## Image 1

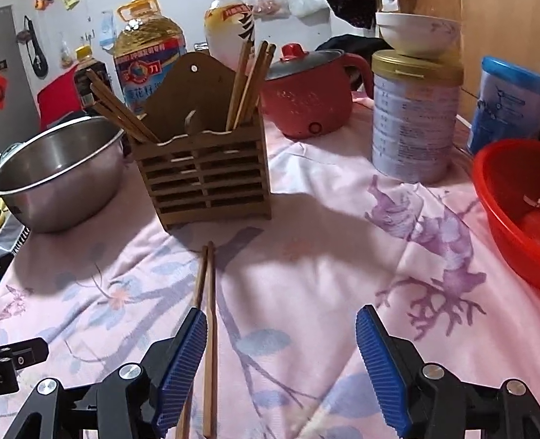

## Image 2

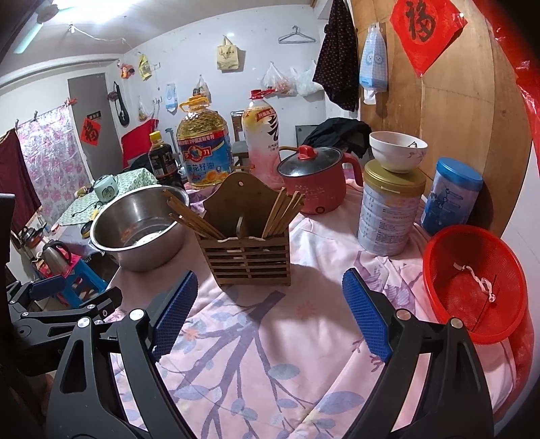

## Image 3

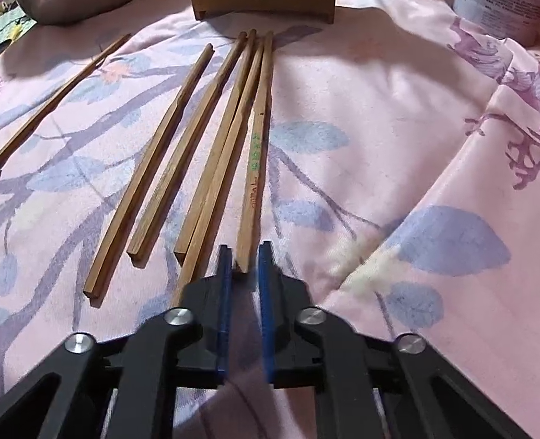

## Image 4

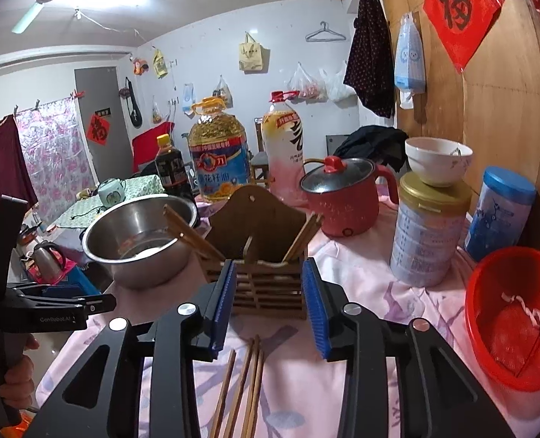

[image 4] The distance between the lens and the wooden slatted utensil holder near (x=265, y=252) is 34 cm.
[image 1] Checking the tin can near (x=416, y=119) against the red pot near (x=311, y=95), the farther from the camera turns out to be the red pot.
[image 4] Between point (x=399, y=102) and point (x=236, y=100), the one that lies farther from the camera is point (x=236, y=100).
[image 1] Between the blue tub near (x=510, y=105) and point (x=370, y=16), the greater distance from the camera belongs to point (x=370, y=16).
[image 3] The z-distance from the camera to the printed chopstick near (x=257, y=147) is 17 cm.
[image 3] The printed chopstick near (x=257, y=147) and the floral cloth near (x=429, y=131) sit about 10 cm from each other.
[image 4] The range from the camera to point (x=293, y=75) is 211 cm.
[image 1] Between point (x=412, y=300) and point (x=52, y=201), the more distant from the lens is point (x=52, y=201).
